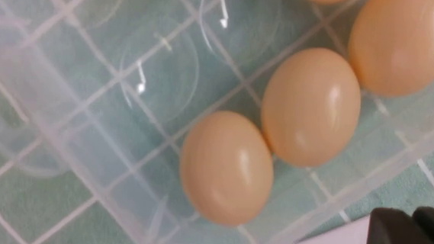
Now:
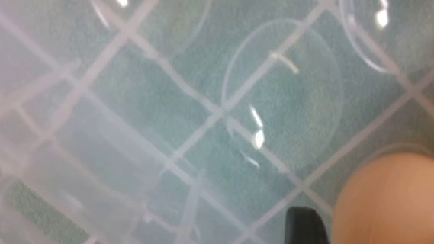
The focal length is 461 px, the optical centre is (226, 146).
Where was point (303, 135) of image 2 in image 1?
[173, 101]
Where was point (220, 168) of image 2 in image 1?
[113, 117]
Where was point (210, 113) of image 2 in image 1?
[113, 76]
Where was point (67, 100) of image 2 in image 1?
[14, 50]
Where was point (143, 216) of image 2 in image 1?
[51, 146]
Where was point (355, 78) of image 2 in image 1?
[209, 67]
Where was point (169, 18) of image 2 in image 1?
[95, 7]
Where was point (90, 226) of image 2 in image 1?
[10, 148]
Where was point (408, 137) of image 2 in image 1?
[240, 114]
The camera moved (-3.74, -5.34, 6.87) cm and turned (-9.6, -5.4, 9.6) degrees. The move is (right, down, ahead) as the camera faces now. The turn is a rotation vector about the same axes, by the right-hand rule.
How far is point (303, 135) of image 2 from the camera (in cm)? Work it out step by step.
Same point in image 1: (173, 101)
Lens distortion: small
With the camera's turn undone = (173, 101) rotated by (9.6, 5.4, -9.6) degrees = (202, 28)
Disparity in y = 28 - 135 = -107 px
Pixels from centre = 28 - 146 = -118 px
Depth = (focal length * move down - pixels from centre * move ahead) / disparity = (461 * (-5.34) - (-118) * 6.87) / (-107) = (-2461.74 - (-810.66)) / (-107) = -1651.08 / (-107) = 15.4 cm
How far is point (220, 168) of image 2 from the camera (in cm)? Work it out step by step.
Same point in image 1: (113, 117)
Lens distortion: small
With the camera's turn undone = (113, 117) rotated by (9.6, 5.4, -9.6) degrees = (146, 55)
Disparity in y = 55 - 168 = -113 px
Pixels from centre = 55 - 146 = -91 px
Depth = (focal length * move down - pixels from centre * move ahead) / disparity = (461 * (-5.34) - (-91) * 6.87) / (-113) = (-2461.74 - (-625.17)) / (-113) = -1836.57 / (-113) = 16.3 cm
